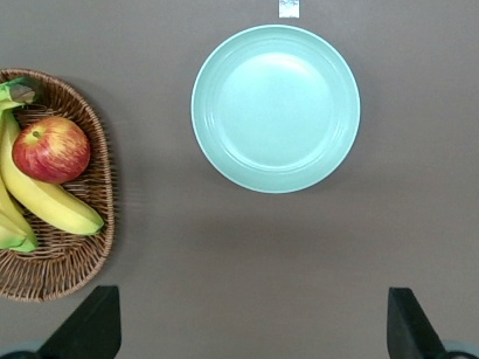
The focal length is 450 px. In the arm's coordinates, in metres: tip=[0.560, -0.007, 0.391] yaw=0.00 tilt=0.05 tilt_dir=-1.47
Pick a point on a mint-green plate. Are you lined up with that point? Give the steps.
Mint-green plate: pixel (276, 103)
Spot straight below the gripper: (274, 132)
Error right in the image ≈ 0.003 m
Error up in the image ≈ 0.035 m
Image right, in the arm's axes = (cos(yaw), sin(yaw)) = (cos(0.00), sin(0.00)) = (1.000, 0.000)
Image up, in the arm's axes = (-sin(yaw), cos(yaw)) = (0.000, 1.000)
Move = error right × image right + error up × image up = 0.003 × (1.000, 0.000) + 0.035 × (0.000, 1.000) = (0.003, 0.035) m
Goal = tip + move = (0.560, -0.007) + (0.003, 0.035) = (0.563, 0.028) m
Distance to move = √(0.003² + 0.035²) = 0.035 m
Lined up (within 0.02 m)? 0.035 ≥ 0.02, so no
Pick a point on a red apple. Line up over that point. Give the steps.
Red apple: pixel (50, 149)
Spot straight below the gripper: (274, 132)
Error right in the image ≈ -0.239 m
Error up in the image ≈ -0.003 m
Image right, in the arm's axes = (cos(yaw), sin(yaw)) = (cos(0.00), sin(0.00)) = (1.000, 0.000)
Image up, in the arm's axes = (-sin(yaw), cos(yaw)) = (0.000, 1.000)
Move = error right × image right + error up × image up = -0.239 × (1.000, 0.000) + (-0.003) × (0.000, 1.000) = (-0.239, -0.003) m
Goal = tip + move = (0.560, -0.007) + (-0.239, -0.003) = (0.321, -0.010) m
Distance to move = √((-0.239)² + (-0.003)²) = 0.239 m
Lined up before the move (within 0.02 m)? 0.239 ≥ 0.02, so no
